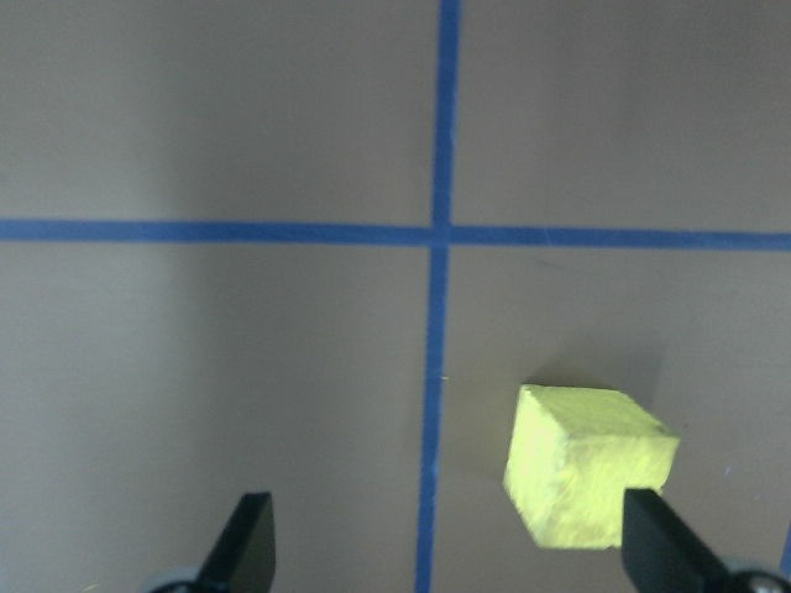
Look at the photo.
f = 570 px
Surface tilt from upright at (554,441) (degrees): 6°
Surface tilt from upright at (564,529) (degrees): 88°
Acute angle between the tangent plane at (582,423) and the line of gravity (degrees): 1°
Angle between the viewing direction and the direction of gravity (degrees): 17°
